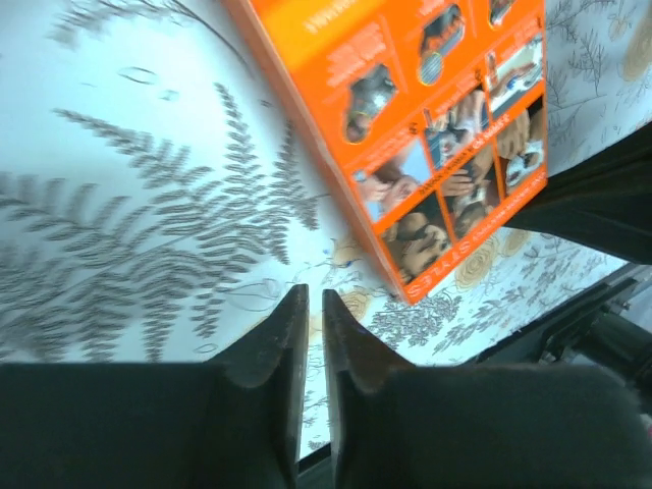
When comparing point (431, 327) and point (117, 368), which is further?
point (431, 327)

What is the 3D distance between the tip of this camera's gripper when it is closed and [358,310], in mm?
72

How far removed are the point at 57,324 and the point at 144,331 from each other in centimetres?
2.9

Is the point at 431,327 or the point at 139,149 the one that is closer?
the point at 139,149

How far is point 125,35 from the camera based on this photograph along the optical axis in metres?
0.103

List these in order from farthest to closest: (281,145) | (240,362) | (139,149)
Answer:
1. (281,145)
2. (139,149)
3. (240,362)

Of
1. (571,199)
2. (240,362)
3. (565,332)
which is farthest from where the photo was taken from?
(565,332)

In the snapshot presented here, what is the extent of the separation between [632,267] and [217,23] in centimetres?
56.1

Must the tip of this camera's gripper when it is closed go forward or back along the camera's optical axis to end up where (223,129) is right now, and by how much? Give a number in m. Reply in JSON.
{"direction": "back", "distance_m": 0.020}

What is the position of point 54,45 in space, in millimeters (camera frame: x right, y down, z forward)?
(-65, -50, 97)

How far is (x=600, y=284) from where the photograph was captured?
446mm

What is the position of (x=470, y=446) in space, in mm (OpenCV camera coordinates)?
(11, 15, 30)

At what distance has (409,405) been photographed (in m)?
0.031

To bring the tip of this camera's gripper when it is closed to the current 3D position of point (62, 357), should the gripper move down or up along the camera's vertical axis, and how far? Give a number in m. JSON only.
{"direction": "down", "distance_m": 0.020}

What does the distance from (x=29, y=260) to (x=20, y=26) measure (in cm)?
6.2

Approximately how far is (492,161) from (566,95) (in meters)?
0.101

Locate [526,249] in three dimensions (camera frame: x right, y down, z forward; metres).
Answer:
(0.154, 0.001, 0.293)

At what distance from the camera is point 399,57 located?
0.121 metres

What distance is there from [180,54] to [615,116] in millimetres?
293

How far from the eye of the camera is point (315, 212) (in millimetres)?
167

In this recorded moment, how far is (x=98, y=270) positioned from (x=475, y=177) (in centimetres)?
14.9

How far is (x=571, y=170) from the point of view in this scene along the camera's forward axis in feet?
0.688

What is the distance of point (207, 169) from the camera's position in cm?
13.3

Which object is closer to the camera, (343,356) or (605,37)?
(343,356)

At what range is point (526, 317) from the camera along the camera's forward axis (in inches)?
14.20

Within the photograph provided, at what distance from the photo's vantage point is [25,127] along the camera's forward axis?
10.1 cm

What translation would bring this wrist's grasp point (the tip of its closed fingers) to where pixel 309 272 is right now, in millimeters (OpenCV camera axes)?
(-3, -7, 33)
